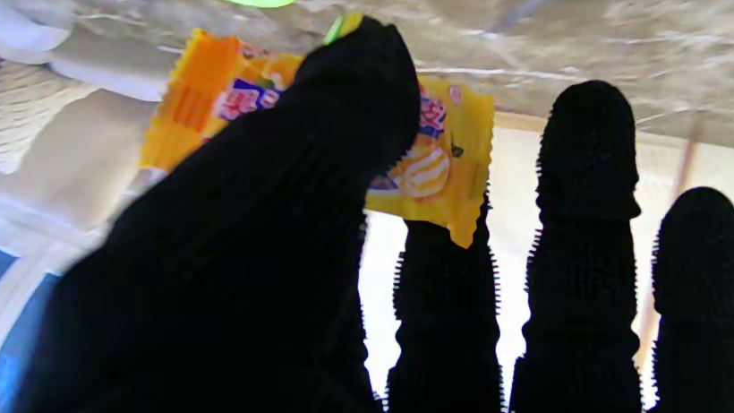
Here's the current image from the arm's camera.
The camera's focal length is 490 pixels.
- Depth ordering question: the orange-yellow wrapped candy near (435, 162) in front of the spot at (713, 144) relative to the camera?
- Yes
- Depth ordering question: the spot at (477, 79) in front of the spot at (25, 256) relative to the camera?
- Yes
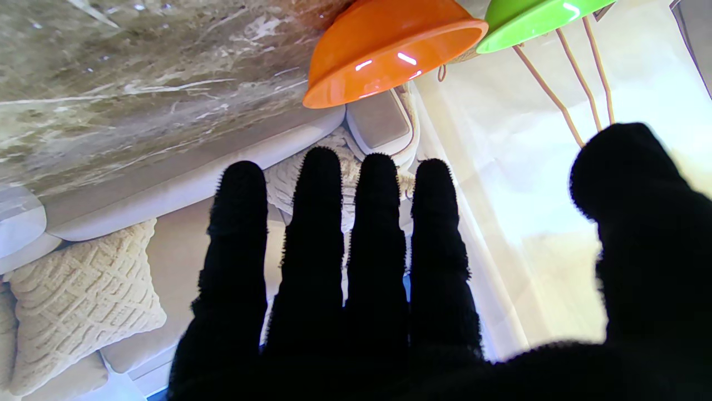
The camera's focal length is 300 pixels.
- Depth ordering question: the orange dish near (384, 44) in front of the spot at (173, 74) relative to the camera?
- Yes
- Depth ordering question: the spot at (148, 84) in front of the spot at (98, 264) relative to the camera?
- Yes
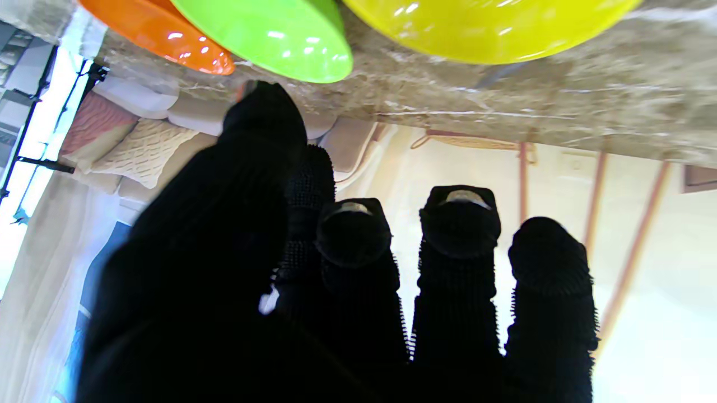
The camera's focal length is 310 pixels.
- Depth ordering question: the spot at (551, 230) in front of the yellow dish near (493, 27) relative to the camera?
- Yes
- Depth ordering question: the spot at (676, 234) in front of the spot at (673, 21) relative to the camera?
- No
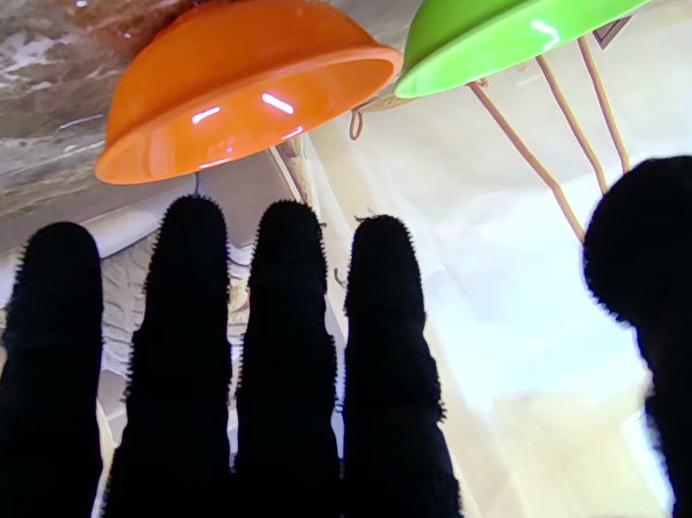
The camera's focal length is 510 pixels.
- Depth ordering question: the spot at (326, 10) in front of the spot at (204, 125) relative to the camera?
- Yes
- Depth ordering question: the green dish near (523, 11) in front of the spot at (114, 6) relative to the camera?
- No
